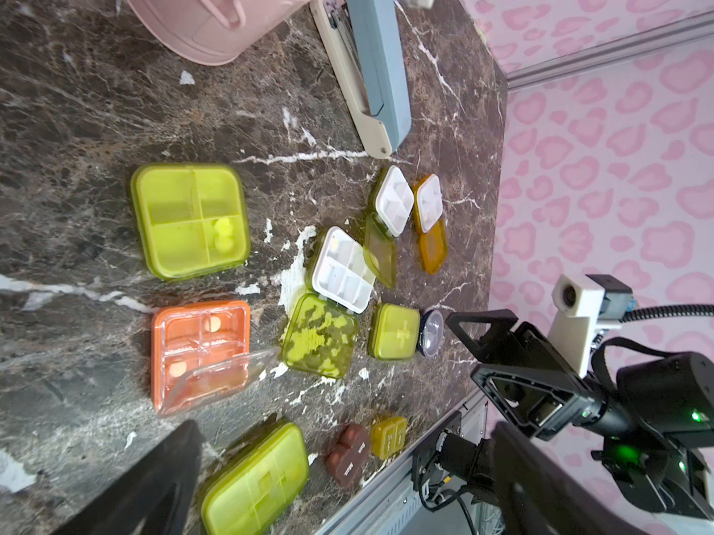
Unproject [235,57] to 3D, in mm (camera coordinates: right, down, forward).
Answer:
(-89, -144, 215)

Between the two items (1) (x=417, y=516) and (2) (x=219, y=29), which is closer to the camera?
(2) (x=219, y=29)

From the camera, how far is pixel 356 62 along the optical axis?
0.982ft

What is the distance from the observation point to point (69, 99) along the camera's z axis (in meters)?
0.16

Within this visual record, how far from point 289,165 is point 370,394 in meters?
0.29

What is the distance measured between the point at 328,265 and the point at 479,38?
1.866 feet

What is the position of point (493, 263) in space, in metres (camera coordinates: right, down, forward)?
(0.379, -0.010, 0.851)

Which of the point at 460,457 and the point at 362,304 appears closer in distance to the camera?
the point at 362,304

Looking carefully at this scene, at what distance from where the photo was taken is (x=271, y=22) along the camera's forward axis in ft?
0.57

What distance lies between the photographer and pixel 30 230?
150 millimetres

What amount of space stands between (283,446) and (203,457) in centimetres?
6.7

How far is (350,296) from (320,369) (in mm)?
81

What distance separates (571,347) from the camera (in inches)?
11.54

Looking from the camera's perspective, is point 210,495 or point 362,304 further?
point 362,304

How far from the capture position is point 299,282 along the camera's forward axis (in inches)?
11.58

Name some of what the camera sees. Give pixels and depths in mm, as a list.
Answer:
- amber lid (433,250): 494 mm

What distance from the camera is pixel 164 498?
7.3cm

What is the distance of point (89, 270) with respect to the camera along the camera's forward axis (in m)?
0.17
